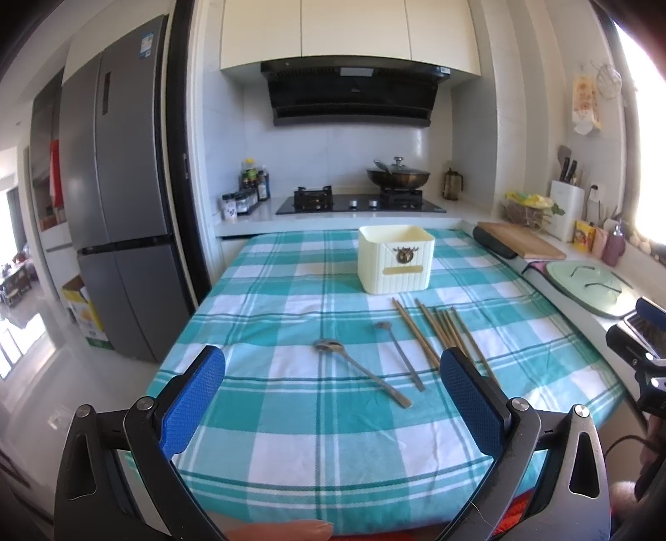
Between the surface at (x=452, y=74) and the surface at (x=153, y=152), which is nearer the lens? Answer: The surface at (x=153, y=152) sits closer.
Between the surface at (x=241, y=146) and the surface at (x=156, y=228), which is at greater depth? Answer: It's the surface at (x=241, y=146).
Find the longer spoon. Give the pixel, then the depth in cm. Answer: (x=378, y=380), 34.6 cm
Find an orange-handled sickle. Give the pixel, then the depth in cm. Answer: The camera can't see the orange-handled sickle from here.
